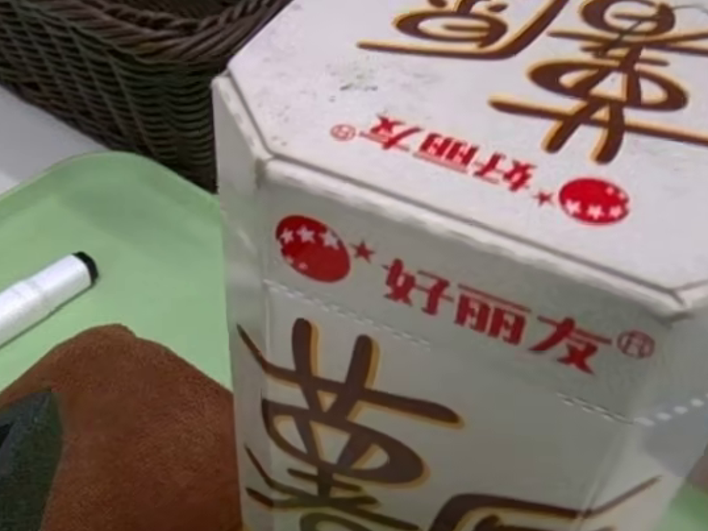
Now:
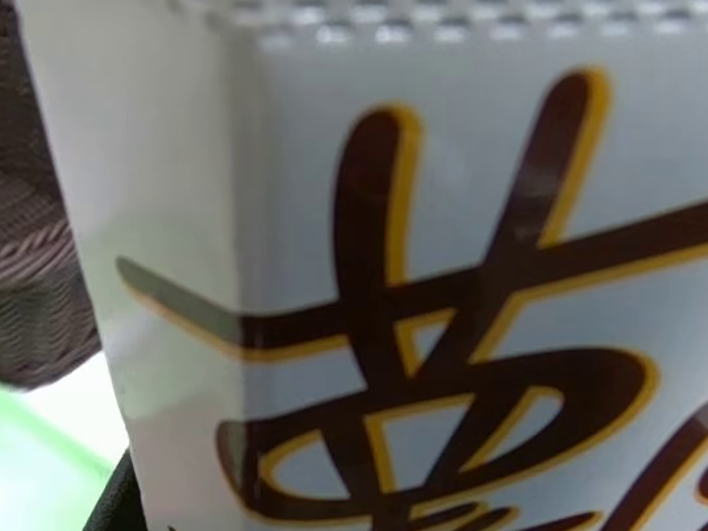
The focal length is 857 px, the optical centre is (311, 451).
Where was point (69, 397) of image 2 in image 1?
hidden
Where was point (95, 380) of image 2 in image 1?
hidden
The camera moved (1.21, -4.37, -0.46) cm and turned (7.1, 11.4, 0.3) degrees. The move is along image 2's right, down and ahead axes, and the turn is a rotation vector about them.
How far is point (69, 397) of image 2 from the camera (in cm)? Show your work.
In image 1: hidden, so can't triangulate
Estimated depth ≈ 42.0 cm
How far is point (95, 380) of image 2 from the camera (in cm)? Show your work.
In image 1: hidden, so can't triangulate
Estimated depth ≈ 43.3 cm
